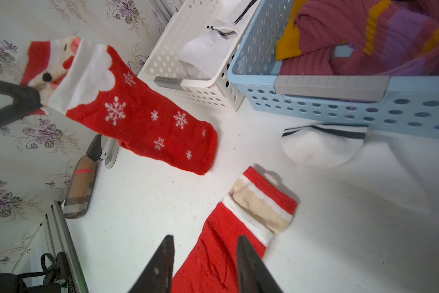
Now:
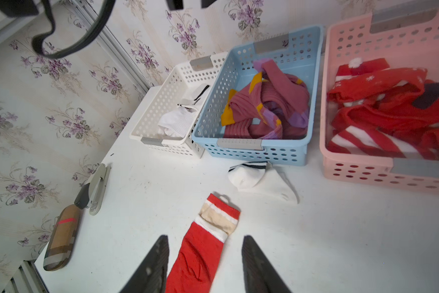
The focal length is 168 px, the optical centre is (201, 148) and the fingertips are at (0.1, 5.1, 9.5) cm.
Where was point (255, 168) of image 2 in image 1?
[340, 136]
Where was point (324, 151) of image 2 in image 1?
out of view
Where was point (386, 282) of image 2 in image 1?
out of view
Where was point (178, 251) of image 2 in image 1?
[197, 238]
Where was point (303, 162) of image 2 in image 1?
out of view
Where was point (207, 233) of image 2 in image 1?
[240, 225]
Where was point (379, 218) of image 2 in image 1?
out of view
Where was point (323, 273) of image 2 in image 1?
out of view
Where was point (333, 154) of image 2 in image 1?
out of view
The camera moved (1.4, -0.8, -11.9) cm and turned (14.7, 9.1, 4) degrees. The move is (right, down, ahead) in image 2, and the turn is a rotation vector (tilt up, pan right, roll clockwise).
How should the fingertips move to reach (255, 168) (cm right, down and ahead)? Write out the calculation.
Match in image 1: (340, 136)
Lens distortion: small
Corrected for the turn = (340, 136) rotated by (-14.7, -9.1, -4) degrees = (301, 171)
Parallax in x = 301 - 255 = 46 px
Pixels from centre = 301 - 201 = 100 px
Depth = (focal length * move right - pixels from centre * move ahead) / parallax = (168 * 1.4 - 100 * (-11.9)) / 46 = (235.2 - (-1190)) / 46 = 1425.2 / 46 = 31.0 cm
Right of the camera ~ 9.9 cm
Down from the camera ~ 3.3 cm
From the fingertips = (right, down, depth) - fingertips = (9.9, 3.3, 31.0) - (0.1, 5.1, 9.5) = (9.8, -1.8, 21.5) cm
Between the fingers? no
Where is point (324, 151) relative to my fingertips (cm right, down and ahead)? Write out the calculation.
Match in image 1: out of view, so can't triangulate
Depth ~ 21.4 cm
Right of the camera ~ 15.6 cm
Down from the camera ~ 0.2 cm
From the fingertips = (right, down, depth) - fingertips = (15.6, 0.2, 21.4) - (0.1, 5.1, 9.5) = (15.5, -4.9, 11.9) cm
Between the fingers? no
